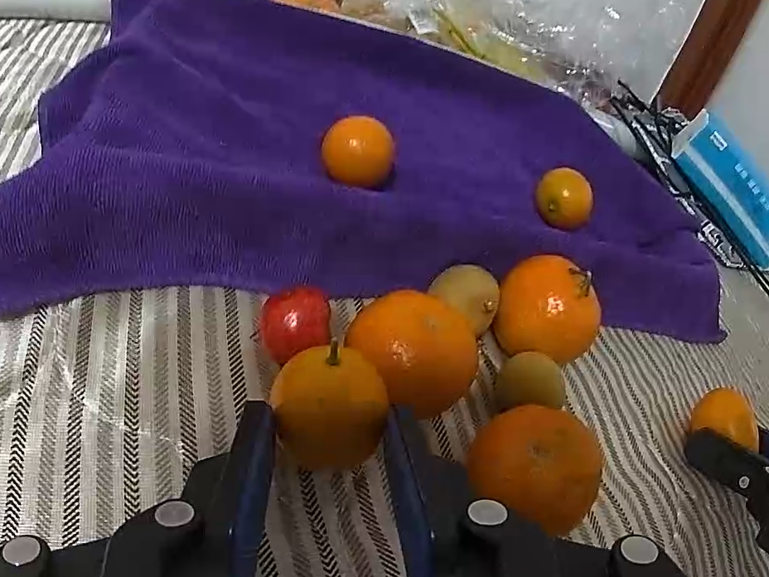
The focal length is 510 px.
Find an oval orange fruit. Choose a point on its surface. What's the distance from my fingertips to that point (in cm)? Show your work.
Where the fingertips would meet: at (326, 418), depth ≈ 13.1 cm
Oval orange fruit: at (417, 341), depth ≈ 14.1 cm
Forward = object depth − fingertip depth = 14.1 − 13.1 = 1.0 cm
Right of the fingertips ≈ 2.6 cm
Down from the fingertips ≈ -1.9 cm
Straight-line distance = √(forward² + right² + down²) = √(1.0² + 2.6² + (-1.9)²) = 3.4 cm
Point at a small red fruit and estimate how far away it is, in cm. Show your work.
Position in the image: (297, 315)
Edge pixels: (261, 338), (329, 306)
Apparent size = √((329 − 261)² + (338 − 306)²) = 75 px
True size ≈ 2.2 cm
Depth = focal length × true size / apparent size = 510 × 2.2 / 75 = 15.0 cm
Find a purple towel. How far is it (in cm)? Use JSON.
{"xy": [181, 166], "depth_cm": 14.8}
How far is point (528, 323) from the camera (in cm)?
17.1
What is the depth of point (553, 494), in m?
0.12
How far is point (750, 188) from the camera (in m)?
0.35
